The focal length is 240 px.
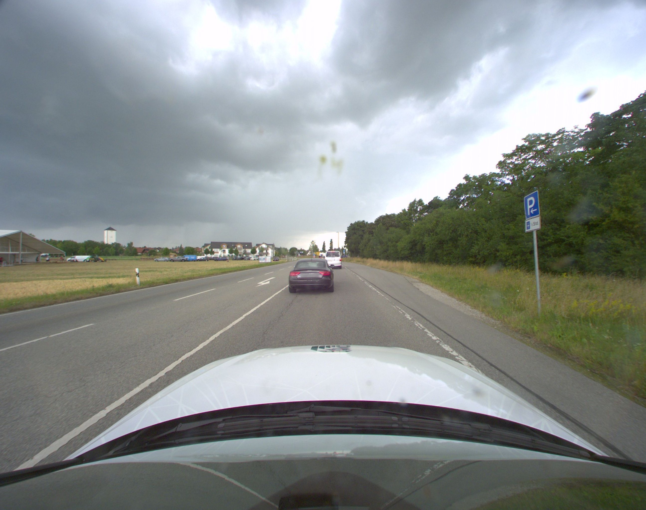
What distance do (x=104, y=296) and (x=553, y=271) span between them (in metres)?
22.7

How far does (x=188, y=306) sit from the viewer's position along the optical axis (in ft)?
24.9

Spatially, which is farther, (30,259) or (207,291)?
(30,259)

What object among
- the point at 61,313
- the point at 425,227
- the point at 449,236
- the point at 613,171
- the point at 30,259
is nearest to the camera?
the point at 61,313

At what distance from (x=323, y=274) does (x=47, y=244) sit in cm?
9072

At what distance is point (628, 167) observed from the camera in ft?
36.3

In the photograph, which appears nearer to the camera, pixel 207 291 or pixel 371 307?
pixel 371 307

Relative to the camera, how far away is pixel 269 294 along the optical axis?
377 inches

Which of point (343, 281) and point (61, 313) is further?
point (343, 281)

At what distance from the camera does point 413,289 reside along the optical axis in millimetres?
10530

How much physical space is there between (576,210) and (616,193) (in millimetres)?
2313

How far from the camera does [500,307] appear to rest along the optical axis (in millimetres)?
6413

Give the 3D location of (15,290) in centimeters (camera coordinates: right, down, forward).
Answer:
(-1658, 195, 1285)

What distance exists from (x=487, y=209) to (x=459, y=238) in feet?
10.6

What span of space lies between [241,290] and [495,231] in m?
19.2

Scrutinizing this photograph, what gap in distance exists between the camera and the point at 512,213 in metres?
20.2

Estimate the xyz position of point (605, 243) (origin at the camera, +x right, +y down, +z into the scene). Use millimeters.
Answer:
(13022, -453, 11317)

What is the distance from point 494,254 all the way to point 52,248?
9914 centimetres

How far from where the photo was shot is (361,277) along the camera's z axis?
16.0 metres

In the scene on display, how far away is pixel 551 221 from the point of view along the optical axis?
14063mm

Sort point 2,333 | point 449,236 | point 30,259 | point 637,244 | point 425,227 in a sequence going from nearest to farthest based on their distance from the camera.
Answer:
1. point 2,333
2. point 637,244
3. point 449,236
4. point 425,227
5. point 30,259

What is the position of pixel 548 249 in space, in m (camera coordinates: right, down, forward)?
(11.98, -0.20, 13.11)

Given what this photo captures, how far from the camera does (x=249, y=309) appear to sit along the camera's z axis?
699 cm
